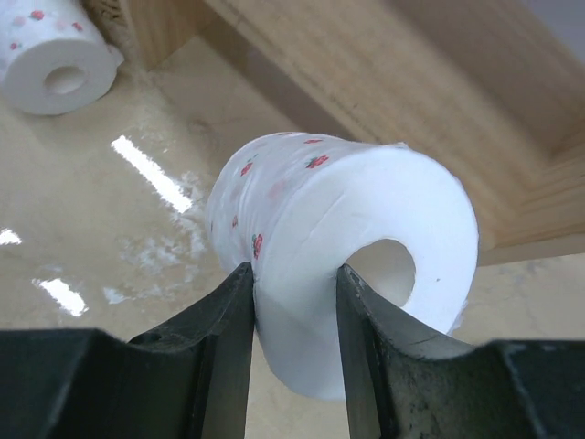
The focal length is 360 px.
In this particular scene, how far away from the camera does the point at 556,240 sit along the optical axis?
203 millimetres

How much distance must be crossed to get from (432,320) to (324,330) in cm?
5.4

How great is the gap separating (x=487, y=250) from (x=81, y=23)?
417 millimetres

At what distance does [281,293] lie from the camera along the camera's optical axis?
129 mm

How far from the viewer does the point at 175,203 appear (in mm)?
417

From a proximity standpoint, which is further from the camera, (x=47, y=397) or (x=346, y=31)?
(x=346, y=31)

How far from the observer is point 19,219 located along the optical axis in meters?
0.377

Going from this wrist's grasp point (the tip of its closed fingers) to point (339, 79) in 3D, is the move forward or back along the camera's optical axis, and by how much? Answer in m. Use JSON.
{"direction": "forward", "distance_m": 0.098}

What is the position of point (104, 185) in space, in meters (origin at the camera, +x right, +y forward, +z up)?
(-0.221, 0.403, 0.045)

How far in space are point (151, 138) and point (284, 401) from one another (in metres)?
0.340

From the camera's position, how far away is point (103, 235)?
39.3 cm

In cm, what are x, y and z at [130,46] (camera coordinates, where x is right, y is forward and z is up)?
(-21.1, 44.3, 22.3)

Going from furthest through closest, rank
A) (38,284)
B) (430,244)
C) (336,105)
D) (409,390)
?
(38,284), (336,105), (430,244), (409,390)

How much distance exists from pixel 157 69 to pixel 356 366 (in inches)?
18.32

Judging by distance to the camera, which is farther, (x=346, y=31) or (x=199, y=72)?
(x=199, y=72)

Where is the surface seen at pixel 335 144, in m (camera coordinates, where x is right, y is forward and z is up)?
(0.015, 0.145, 0.033)

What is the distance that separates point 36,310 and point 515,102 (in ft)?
1.589

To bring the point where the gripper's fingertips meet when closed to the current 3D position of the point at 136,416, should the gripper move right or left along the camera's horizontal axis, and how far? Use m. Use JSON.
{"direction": "left", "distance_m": 0.021}

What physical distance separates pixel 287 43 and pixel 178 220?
0.245 m

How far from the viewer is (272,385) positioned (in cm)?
40.0

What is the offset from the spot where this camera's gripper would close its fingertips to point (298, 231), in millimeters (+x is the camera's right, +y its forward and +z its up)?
(1, -24, 16)

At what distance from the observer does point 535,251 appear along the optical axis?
221mm

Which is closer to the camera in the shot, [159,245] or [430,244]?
[430,244]

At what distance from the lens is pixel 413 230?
0.467 ft

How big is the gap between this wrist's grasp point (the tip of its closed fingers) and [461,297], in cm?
7.6

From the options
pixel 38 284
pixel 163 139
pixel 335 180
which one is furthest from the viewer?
pixel 163 139

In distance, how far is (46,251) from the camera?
377 millimetres
